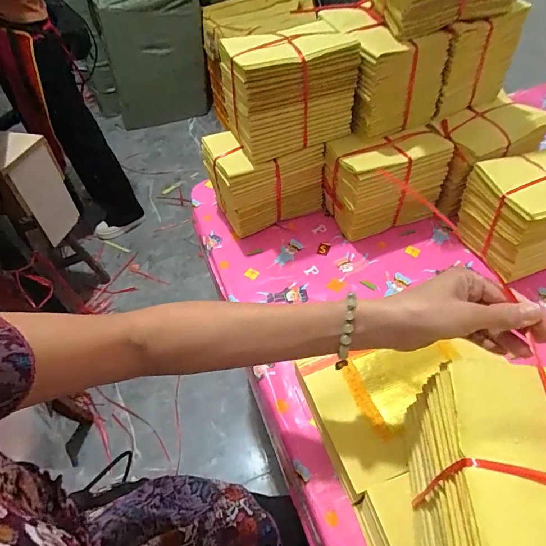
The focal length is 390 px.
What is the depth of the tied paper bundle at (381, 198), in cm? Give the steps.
Edge pixels: (323, 171), (447, 171)
Actual span ≈ 20.5 cm
Apparent span = 447 − 323 = 124 px
Depth = focal length × actual span ÷ apparent span = 390 × 20.5 ÷ 124 = 64.5 cm
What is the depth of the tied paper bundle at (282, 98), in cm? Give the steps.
Edge pixels: (222, 89), (355, 89)
Actual span ≈ 19.4 cm
Apparent span = 355 − 222 = 133 px
Depth = focal length × actual span ÷ apparent span = 390 × 19.4 ÷ 133 = 56.9 cm
